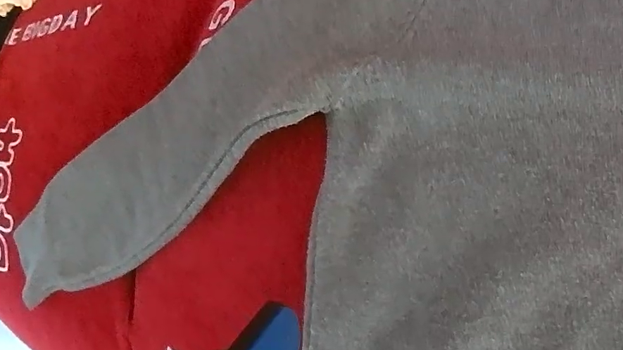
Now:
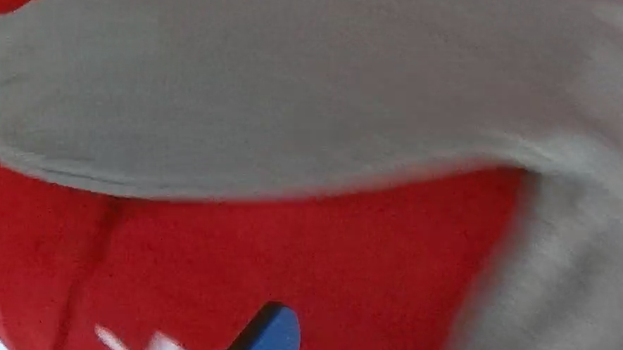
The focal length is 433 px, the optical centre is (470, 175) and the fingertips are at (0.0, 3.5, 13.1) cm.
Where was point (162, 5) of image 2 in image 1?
[106, 148]
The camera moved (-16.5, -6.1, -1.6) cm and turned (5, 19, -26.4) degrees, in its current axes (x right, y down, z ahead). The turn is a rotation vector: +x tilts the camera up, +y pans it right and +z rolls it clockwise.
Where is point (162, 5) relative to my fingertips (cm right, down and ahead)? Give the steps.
Match in image 1: (106, 148)
Lens distortion: too large to triangulate
Depth ≈ 17.9 cm
Right of the camera ≈ -16.9 cm
Down from the camera ≈ -9.3 cm
Offset = (right, down, depth) - fingertips = (-16.9, -9.3, 17.9) - (0.0, 3.5, 13.1) = (-16.9, -12.8, 4.8) cm
Would the fingertips close on that exact spot? no
